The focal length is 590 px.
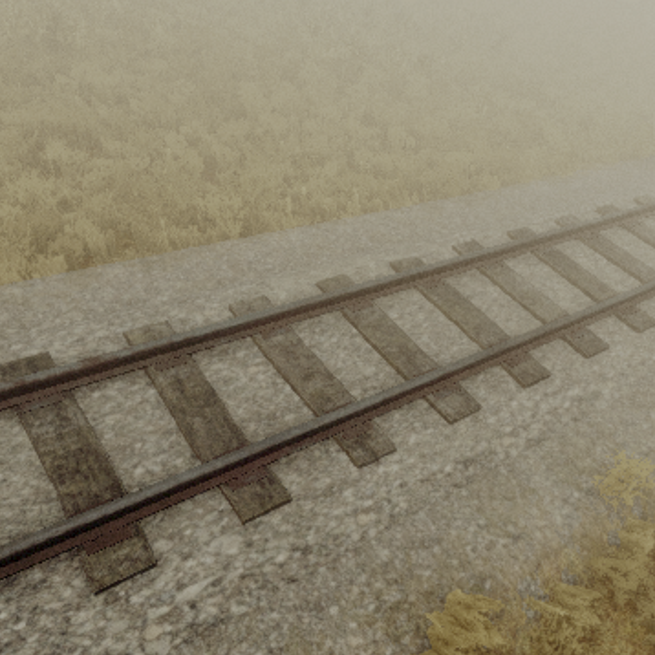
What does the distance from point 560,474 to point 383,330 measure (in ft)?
8.03

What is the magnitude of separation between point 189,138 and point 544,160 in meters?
6.63

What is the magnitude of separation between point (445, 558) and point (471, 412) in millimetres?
1574

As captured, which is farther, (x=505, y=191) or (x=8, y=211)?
(x=505, y=191)

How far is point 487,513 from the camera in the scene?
16.2ft

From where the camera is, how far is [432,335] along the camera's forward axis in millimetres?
6593

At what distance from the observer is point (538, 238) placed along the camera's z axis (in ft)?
26.6

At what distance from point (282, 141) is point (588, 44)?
13999mm

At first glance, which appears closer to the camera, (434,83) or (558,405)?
(558,405)

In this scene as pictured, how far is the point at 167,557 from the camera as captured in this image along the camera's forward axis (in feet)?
14.2

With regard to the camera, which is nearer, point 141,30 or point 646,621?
point 646,621

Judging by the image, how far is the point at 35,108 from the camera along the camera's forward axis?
389 inches

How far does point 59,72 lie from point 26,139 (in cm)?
312

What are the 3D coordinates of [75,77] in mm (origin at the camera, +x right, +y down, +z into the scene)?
(-4309, -4304, 12020)

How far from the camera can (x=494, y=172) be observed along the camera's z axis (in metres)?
11.0

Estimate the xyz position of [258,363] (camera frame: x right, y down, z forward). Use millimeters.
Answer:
(-638, 395, 6015)

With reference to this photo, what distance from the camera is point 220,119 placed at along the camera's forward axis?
1127cm

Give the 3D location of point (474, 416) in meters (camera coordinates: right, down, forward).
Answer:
(1.49, 0.90, 5.65)

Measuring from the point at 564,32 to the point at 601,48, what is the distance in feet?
6.14

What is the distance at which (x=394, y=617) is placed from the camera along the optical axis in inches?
164

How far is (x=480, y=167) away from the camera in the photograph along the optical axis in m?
11.5

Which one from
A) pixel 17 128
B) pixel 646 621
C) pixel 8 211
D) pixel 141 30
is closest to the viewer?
pixel 646 621

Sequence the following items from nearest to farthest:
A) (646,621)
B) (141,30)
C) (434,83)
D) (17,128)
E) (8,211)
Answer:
(646,621) < (8,211) < (17,128) < (434,83) < (141,30)
